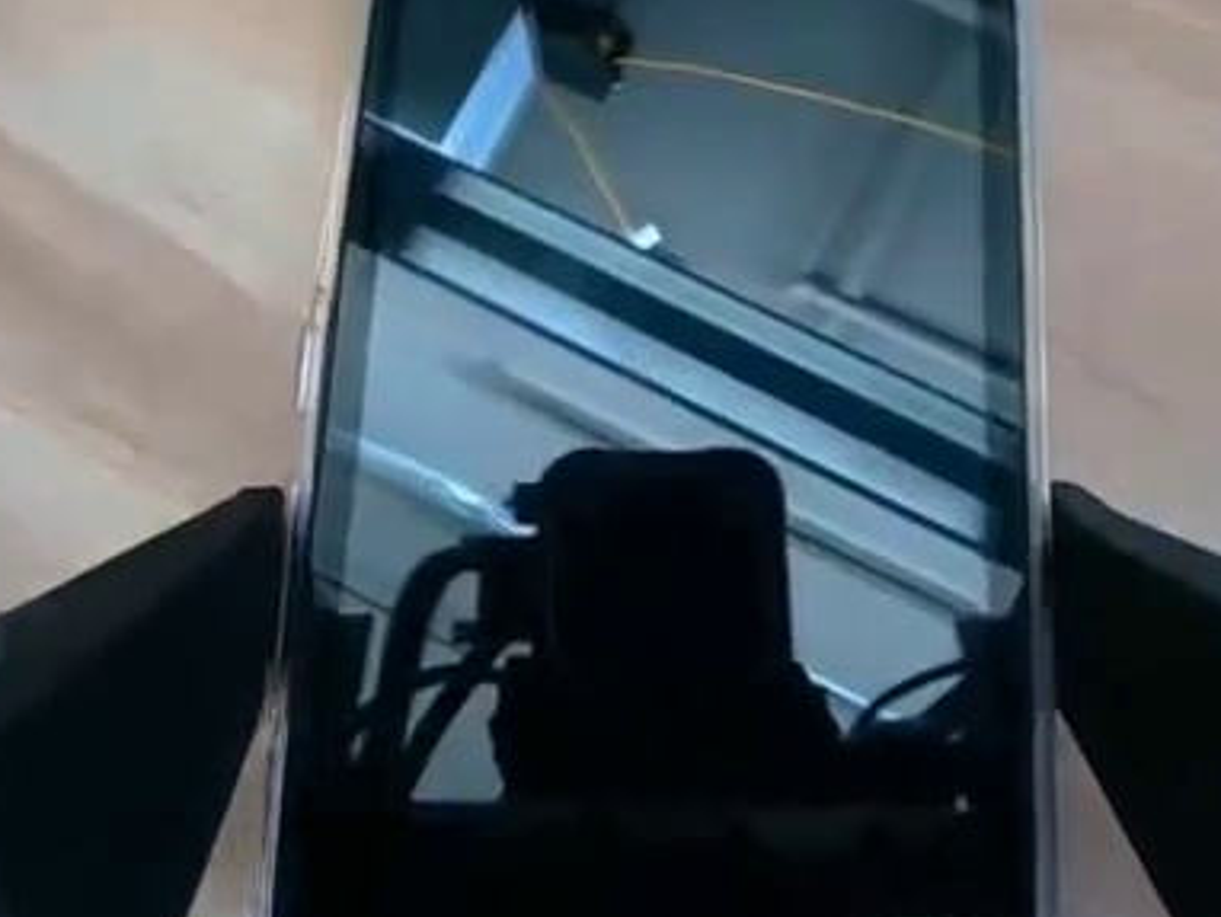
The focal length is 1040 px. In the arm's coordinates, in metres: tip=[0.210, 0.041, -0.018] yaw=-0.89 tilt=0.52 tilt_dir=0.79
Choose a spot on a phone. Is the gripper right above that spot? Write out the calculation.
Phone: pixel (666, 269)
Going straight down, the gripper lands at: (662, 543)
Error right in the image ≈ 0.001 m
Error up in the image ≈ 0.031 m
Image right, in the arm's axes = (cos(yaw), sin(yaw)) = (cos(-0.89), sin(-0.89)) = (0.629, -0.777)
Image up, in the arm's axes = (-sin(yaw), cos(yaw)) = (0.777, 0.629)
Move = error right · image right + error up · image up = 0.001 · (0.629, -0.777) + 0.031 · (0.777, 0.629) = (0.025, 0.019) m
Target = tip + move = (0.210, 0.041) + (0.025, 0.019) = (0.235, 0.060) m
Distance to move = √(0.025² + 0.019²) = 0.031 m
Lined up (within 0.02 m)? 0.031 ≥ 0.02, so no
